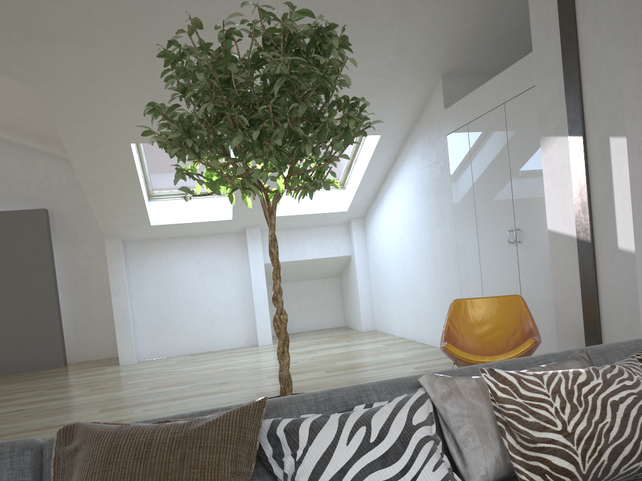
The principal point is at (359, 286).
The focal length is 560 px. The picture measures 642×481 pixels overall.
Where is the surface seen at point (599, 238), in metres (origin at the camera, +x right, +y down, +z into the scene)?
(1.49, -0.30, 3.47)

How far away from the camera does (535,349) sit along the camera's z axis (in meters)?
3.57

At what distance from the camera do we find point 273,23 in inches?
179

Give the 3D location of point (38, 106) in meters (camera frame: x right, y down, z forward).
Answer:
(-3.02, -1.70, 5.24)

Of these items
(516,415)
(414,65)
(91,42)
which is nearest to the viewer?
(516,415)

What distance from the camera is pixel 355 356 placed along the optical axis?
249 inches

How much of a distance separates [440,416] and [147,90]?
4.48 meters

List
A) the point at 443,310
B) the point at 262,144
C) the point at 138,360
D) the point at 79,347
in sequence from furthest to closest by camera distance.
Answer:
the point at 79,347 → the point at 138,360 → the point at 443,310 → the point at 262,144

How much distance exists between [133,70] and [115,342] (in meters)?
4.85

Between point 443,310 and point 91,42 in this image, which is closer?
point 91,42

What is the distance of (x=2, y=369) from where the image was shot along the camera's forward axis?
25.1ft

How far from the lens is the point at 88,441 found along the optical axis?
4.62ft

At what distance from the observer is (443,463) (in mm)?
1475

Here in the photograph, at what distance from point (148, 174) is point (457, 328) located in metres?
4.66

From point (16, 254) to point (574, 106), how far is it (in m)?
7.42

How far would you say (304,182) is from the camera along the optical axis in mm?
2077

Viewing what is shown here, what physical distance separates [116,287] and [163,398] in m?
2.91

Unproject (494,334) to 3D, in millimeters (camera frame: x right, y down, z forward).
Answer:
(981, 344, 4028)

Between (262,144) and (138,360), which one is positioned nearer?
(262,144)

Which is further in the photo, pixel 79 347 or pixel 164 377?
pixel 79 347

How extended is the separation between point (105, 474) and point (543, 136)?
139 inches

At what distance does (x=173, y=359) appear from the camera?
296 inches

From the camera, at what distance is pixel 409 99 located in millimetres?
5857
